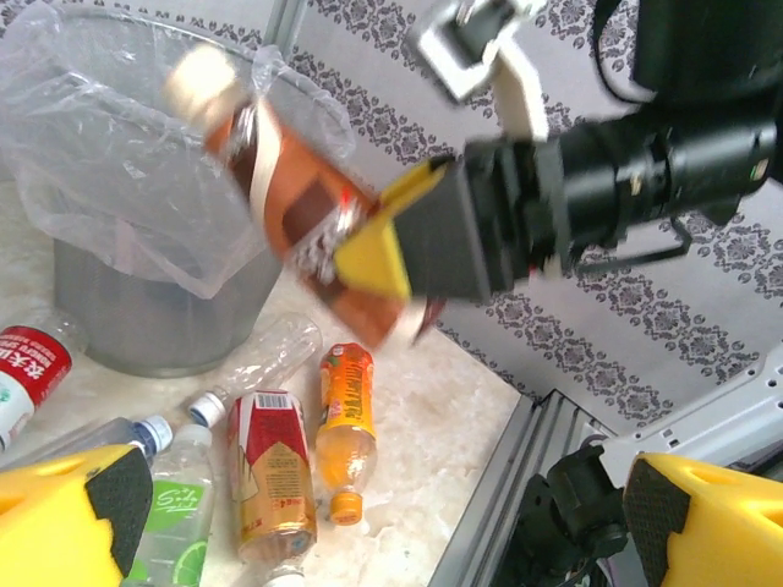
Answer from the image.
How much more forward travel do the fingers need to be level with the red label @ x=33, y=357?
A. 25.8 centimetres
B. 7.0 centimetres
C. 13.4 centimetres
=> A.
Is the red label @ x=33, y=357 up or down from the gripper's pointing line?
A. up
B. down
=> B.
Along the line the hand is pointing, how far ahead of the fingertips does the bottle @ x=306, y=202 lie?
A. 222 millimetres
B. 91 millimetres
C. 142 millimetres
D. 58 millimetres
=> C.
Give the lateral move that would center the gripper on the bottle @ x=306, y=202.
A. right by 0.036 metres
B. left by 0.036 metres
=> B.
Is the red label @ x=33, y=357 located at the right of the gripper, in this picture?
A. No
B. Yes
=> A.
